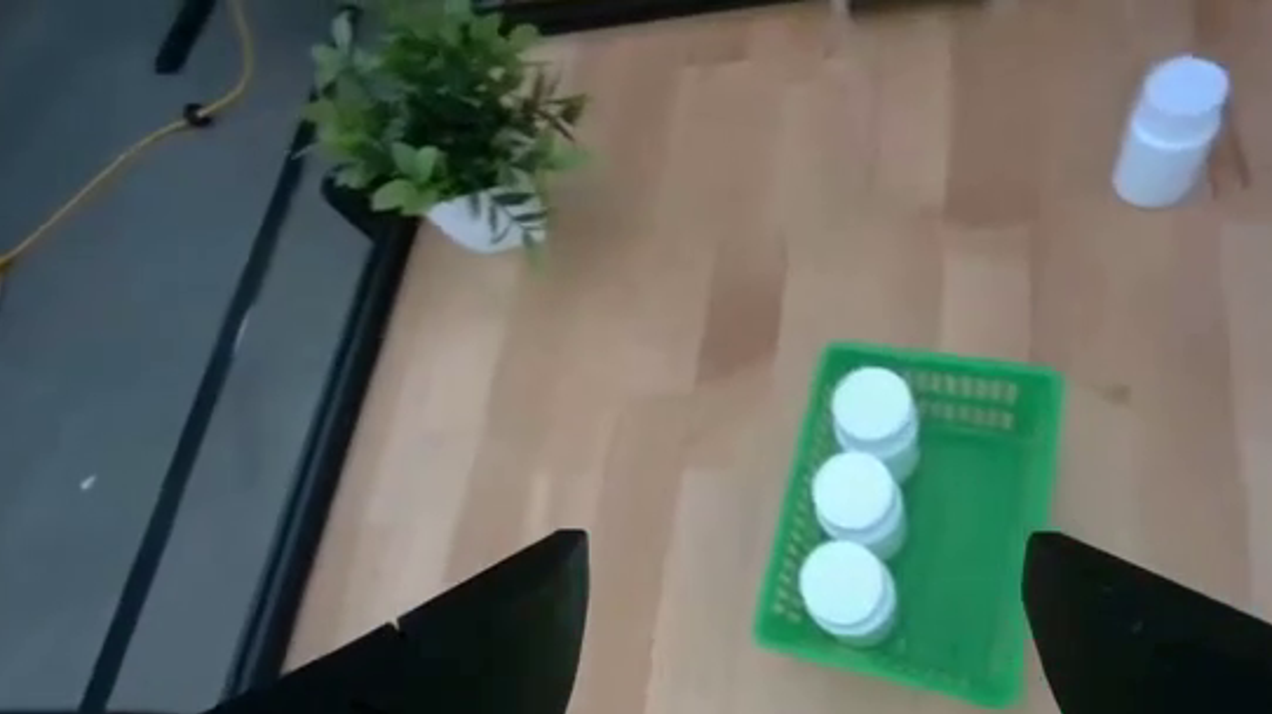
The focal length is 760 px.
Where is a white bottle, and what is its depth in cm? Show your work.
Position in the image: (1181, 102)
Opposite edges: (1142, 206), (1199, 59)
Span in the image = √((1199 - 1142)² + (206 - 59)²) = 158 px
True span ≈ 7.7 cm
Distance from the camera = focal length × true span / span in the image = 760 × 7.7 / 158 = 37.0 cm
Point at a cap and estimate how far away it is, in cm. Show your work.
Position in the image: (853, 480)
Opposite edges: (824, 464), (880, 520)
Span in the image = √((880 - 824)² + (520 - 464)²) = 79 px
True span ≈ 3.5 cm
Distance from the camera = focal length × true span / span in the image = 760 × 3.5 / 79 = 33.7 cm
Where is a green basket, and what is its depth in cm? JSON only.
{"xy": [977, 492], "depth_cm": 39.1}
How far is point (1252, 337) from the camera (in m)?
0.382
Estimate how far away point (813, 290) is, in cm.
46.6
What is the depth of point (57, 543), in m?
1.896
